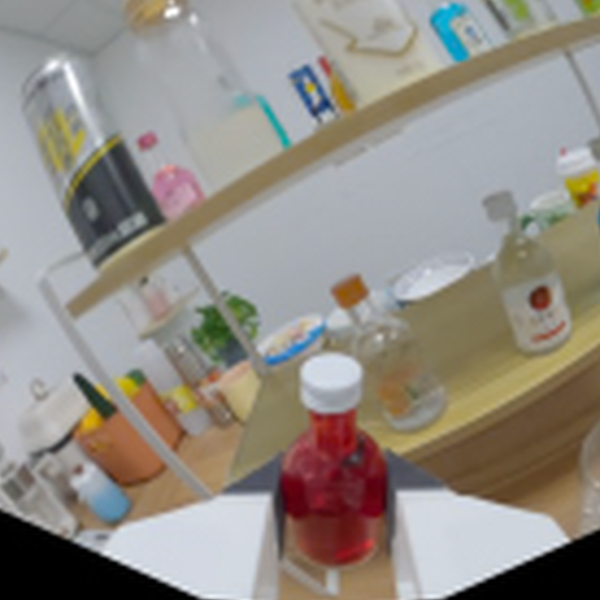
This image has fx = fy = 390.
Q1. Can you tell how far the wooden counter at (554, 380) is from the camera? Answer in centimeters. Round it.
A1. around 18 centimeters

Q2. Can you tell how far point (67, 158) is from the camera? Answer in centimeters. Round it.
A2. around 17 centimeters

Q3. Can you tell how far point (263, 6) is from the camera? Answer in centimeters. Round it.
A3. around 161 centimeters

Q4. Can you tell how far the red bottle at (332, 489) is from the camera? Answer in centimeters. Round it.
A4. around 10 centimeters

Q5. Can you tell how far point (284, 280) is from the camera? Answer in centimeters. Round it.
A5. around 209 centimeters

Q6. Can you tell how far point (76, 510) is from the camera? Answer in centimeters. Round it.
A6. around 66 centimeters

